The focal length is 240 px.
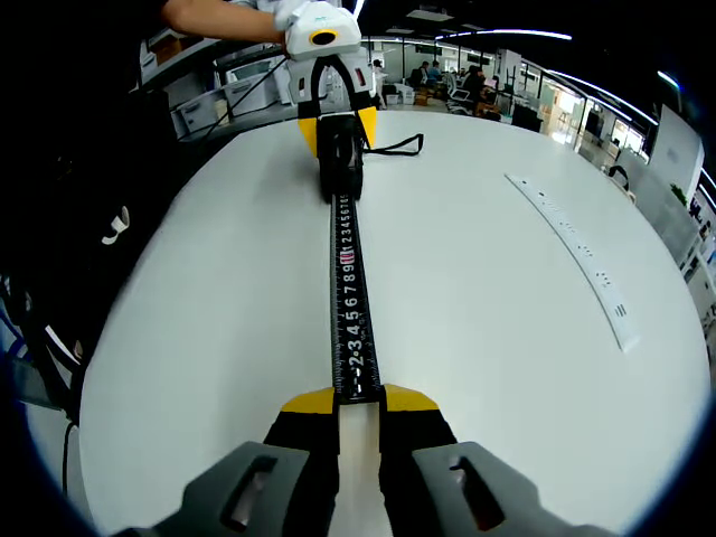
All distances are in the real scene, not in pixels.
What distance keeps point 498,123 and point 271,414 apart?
893 mm

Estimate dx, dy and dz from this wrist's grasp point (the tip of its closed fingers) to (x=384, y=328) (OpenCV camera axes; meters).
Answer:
(0.010, -0.027, 0.025)

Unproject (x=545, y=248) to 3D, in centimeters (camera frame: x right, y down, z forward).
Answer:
(19.1, -2.8, 19.1)

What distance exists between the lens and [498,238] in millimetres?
201

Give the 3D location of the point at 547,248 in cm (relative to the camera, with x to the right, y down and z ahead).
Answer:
(19.4, -2.8, 19.1)

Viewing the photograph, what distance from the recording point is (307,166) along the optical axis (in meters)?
0.32

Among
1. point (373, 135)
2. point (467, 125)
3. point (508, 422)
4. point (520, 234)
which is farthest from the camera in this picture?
point (467, 125)

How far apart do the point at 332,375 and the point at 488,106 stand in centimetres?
498.8

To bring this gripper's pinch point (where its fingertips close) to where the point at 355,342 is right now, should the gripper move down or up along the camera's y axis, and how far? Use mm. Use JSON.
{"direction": "up", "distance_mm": 23}

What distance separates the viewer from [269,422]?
0.368 feet

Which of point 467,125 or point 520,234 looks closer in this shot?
point 520,234

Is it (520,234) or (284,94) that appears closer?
(520,234)

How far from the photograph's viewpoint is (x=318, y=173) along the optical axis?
0.30 m

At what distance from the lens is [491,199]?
0.25 metres

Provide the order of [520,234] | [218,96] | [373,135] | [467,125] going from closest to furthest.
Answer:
[520,234] < [373,135] < [467,125] < [218,96]

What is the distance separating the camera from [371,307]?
0.16 m

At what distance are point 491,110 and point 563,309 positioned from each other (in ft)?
15.92

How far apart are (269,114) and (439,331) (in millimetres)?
1270

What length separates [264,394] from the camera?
12.4 centimetres

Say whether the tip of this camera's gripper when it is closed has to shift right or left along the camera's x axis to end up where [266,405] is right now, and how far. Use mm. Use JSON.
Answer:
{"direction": "left", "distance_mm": 62}

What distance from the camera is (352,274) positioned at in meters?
0.16

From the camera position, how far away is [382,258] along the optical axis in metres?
0.19

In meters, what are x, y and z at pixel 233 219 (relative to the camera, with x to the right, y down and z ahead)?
(-0.151, -0.065, 0.243)

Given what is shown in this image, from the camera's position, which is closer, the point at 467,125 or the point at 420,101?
the point at 467,125

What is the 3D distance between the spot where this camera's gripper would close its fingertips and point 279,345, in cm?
6.4

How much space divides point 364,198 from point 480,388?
0.21 m

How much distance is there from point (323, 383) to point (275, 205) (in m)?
0.21
